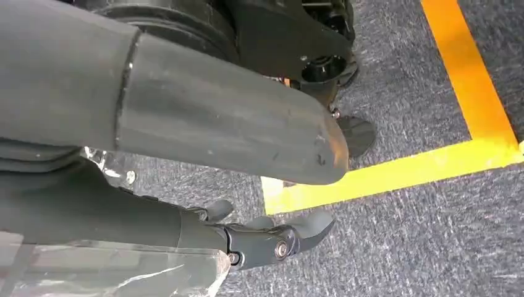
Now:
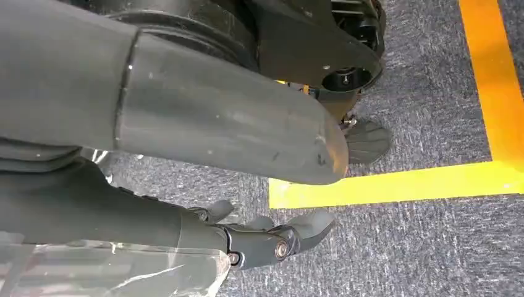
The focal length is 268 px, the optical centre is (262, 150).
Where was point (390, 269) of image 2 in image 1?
[392, 258]
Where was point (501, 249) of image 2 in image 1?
[494, 223]
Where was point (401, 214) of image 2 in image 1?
[395, 202]
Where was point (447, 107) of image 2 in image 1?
[424, 95]
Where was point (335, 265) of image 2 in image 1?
[338, 262]
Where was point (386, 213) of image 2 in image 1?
[380, 203]
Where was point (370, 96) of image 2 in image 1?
[350, 93]
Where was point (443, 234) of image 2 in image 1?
[438, 216]
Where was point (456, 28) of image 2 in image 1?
[421, 22]
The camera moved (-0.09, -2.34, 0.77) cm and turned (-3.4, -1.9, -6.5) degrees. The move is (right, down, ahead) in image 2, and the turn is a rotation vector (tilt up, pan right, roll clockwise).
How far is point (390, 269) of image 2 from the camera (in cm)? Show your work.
Match in image 1: (392, 258)
Lens distortion: small
Corrected for the turn = (392, 258) rotated by (3.4, 1.9, 6.5) degrees = (388, 256)
Parallax in y = 256 - 269 = -13 px
Pixels from centre = 256 - 150 = 106 px
Depth = (focal length * move down - pixels from centre * move ahead) / parallax = (268 * (-2.34) - 106 * 0.77) / (-13) = (-627.12 - 81.62) / (-13) = -708.74 / (-13) = 54.5 cm
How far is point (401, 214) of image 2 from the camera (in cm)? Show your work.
Match in image 1: (395, 202)
Lens distortion: small
Corrected for the turn = (395, 202) rotated by (3.4, 1.9, 6.5) degrees = (399, 202)
Parallax in y = 202 - 214 = -12 px
Pixels from centre = 202 - 150 = 52 px
Depth = (focal length * move down - pixels from centre * move ahead) / parallax = (268 * (-2.34) - 52 * 0.77) / (-12) = (-627.12 - 40.04) / (-12) = -667.16 / (-12) = 55.6 cm
